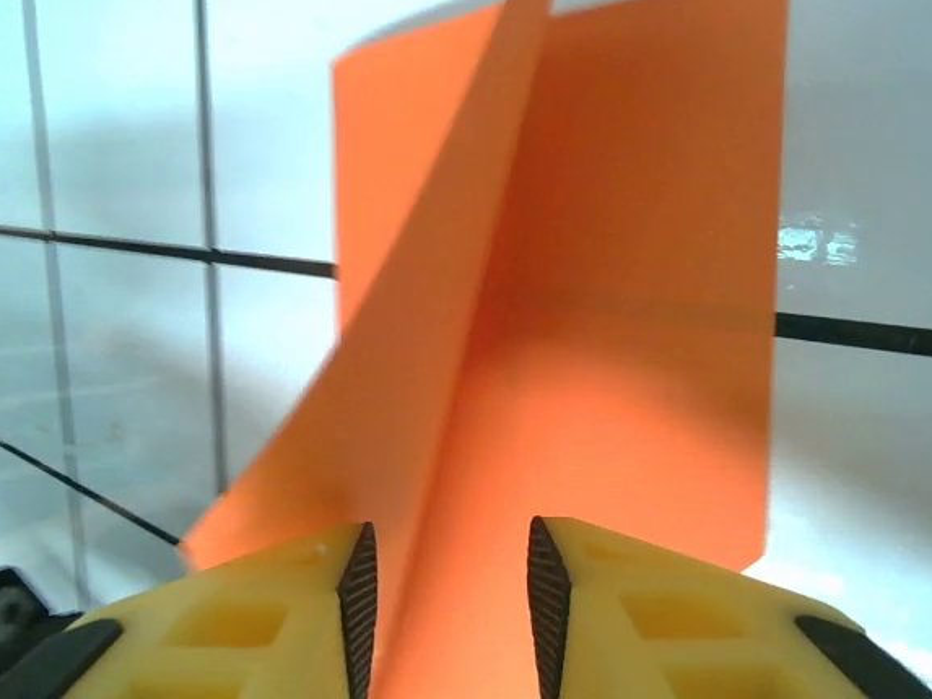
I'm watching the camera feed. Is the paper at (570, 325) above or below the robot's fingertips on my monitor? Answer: above
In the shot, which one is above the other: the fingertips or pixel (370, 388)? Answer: pixel (370, 388)
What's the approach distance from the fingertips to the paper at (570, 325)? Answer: ~4.1 centimeters
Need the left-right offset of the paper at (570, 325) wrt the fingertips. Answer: right 2.3 centimeters
